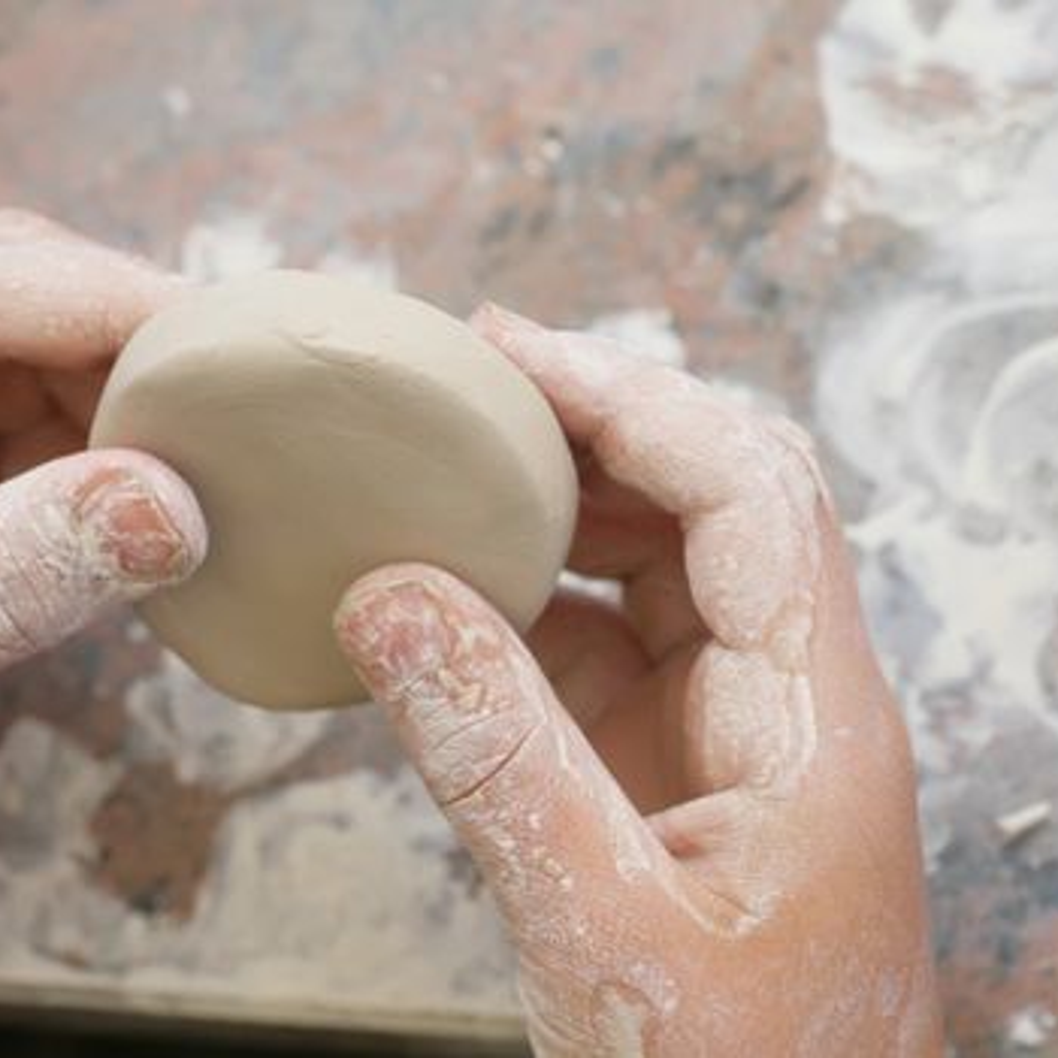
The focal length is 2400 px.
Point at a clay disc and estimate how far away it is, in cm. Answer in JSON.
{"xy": [334, 467], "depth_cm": 34.5}
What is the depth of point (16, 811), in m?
0.432
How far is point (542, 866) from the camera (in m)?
0.338
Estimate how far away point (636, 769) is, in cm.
38.9
